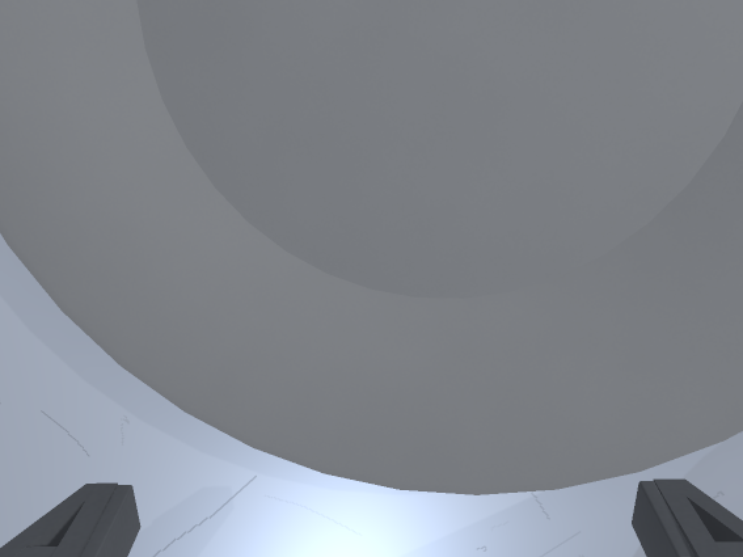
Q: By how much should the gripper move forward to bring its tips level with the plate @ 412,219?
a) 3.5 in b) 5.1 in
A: a
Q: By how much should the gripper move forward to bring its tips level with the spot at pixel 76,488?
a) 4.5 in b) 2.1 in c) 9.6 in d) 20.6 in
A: a
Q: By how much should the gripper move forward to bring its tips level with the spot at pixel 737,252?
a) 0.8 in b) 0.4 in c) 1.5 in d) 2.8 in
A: d
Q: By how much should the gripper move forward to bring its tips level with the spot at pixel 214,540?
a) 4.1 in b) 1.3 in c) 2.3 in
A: a
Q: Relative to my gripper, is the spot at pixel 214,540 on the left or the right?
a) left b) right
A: a
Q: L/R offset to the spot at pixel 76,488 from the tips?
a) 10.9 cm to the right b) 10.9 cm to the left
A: b
